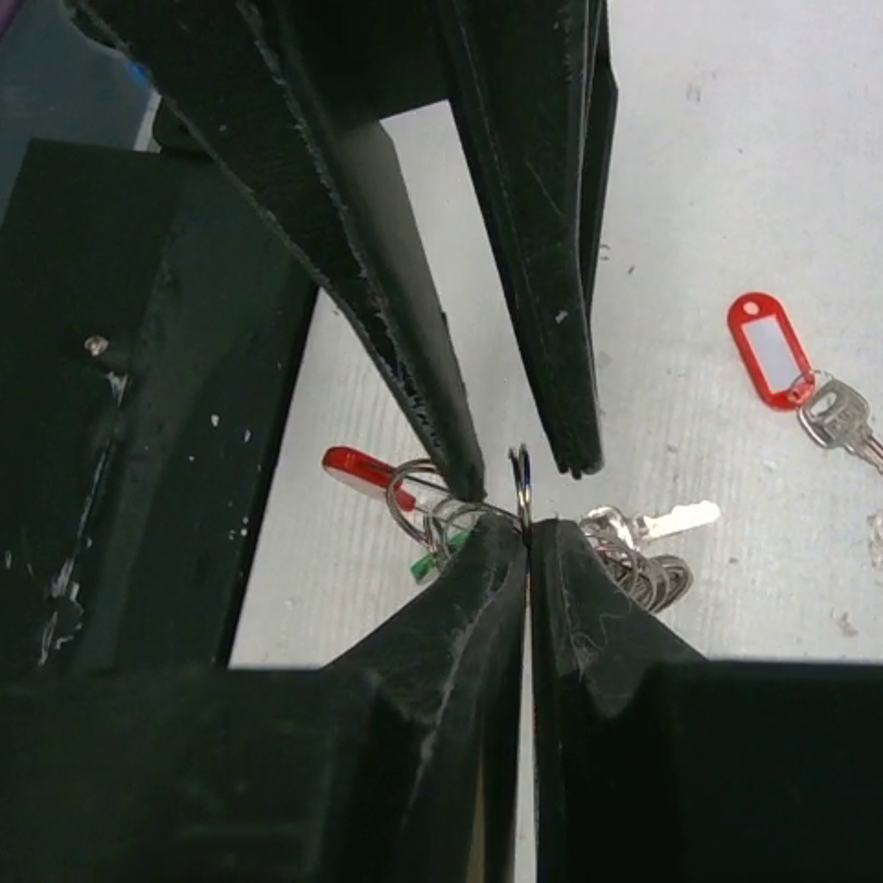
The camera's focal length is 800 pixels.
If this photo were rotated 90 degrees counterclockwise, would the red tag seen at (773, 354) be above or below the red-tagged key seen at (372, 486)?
above
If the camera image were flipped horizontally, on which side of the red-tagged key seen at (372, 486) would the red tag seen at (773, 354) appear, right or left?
left
